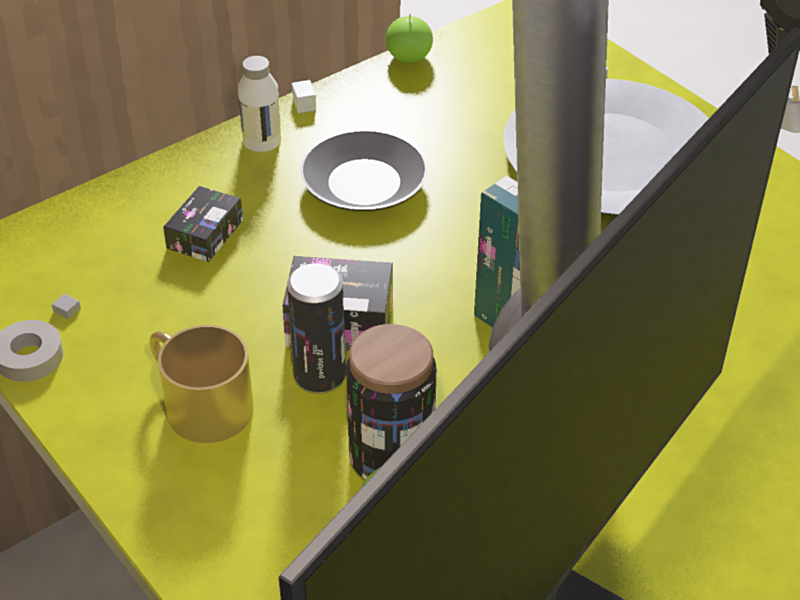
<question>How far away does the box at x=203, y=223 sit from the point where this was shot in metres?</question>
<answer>1.53 metres</answer>
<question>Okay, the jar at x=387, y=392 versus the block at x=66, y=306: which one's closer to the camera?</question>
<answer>The jar</answer>
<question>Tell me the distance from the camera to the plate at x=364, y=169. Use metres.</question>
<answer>1.64 metres</answer>
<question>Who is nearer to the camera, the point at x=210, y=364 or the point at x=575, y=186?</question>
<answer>The point at x=575, y=186</answer>
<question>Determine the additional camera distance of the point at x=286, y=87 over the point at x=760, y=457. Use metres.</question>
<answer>0.85 metres</answer>
